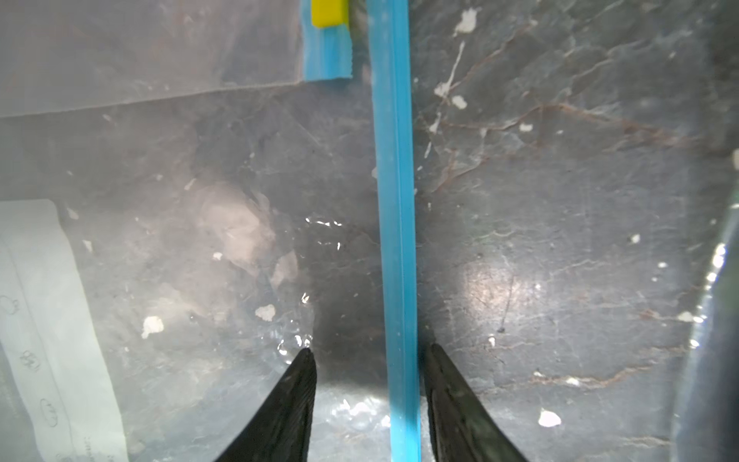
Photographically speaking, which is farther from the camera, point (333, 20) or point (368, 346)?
point (368, 346)

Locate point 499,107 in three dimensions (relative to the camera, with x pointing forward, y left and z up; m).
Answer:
(0.076, -0.039, 0.031)

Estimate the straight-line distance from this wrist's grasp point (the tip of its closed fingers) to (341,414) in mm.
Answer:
25

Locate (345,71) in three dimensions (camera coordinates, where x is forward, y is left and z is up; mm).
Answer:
(77, 7, 42)

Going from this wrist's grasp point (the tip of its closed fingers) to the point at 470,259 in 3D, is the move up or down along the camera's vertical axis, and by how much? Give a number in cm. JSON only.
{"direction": "up", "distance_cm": 3.9}

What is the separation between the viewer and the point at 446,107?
7.7cm

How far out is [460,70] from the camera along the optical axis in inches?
2.95

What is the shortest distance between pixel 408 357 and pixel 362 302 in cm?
2.5

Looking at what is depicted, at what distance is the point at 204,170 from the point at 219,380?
8.0cm

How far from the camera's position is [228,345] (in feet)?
0.34

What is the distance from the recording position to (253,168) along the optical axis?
8.7cm

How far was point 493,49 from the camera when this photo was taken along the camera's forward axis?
2.88 inches

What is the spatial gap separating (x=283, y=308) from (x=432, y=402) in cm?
5.9

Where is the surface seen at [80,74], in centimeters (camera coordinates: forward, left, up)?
(8.7, 9.8, 4.7)

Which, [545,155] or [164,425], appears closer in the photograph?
[545,155]

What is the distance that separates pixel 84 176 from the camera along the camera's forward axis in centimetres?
9.5

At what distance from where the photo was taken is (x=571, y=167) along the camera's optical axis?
7.7cm

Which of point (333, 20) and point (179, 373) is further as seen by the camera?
point (179, 373)

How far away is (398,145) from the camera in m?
0.08

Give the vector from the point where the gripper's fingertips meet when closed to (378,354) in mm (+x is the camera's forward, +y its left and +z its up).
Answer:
(0, -4, 4)

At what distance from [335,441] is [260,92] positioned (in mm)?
127

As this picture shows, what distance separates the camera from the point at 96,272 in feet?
0.34

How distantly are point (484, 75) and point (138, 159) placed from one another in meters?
0.12

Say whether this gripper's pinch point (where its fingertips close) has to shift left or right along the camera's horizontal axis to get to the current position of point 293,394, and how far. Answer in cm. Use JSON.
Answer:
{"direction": "left", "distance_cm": 2.1}

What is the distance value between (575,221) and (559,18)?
0.177ft
